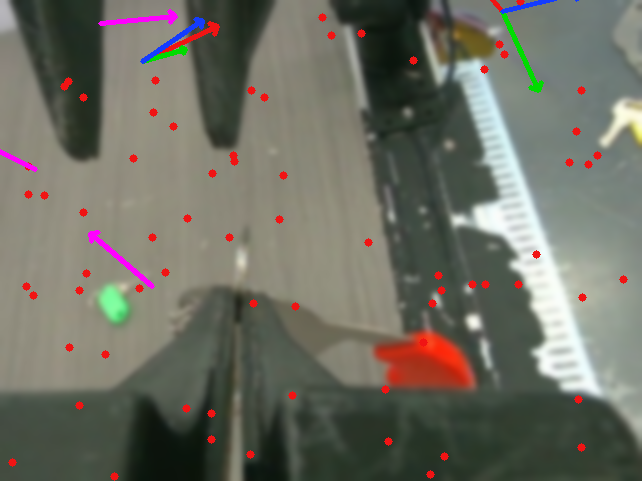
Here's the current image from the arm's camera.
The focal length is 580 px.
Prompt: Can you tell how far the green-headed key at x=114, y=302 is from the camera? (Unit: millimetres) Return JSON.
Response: {"estimate_mm": 554}

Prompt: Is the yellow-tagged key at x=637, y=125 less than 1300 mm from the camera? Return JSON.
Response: {"estimate": true}

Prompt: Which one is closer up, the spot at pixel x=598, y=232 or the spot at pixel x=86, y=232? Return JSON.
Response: {"estimate": "spot at pixel x=598, y=232"}

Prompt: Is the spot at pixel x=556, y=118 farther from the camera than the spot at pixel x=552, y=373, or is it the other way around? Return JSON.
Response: {"estimate": "spot at pixel x=556, y=118"}

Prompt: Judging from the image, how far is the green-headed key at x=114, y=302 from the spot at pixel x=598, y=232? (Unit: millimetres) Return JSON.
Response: {"estimate_mm": 437}

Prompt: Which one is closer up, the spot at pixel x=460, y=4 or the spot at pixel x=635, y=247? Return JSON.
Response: {"estimate": "spot at pixel x=635, y=247"}

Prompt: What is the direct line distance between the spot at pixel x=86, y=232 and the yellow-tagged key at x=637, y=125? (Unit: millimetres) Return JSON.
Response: {"estimate_mm": 545}

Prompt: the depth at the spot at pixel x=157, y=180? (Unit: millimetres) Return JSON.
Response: {"estimate_mm": 629}

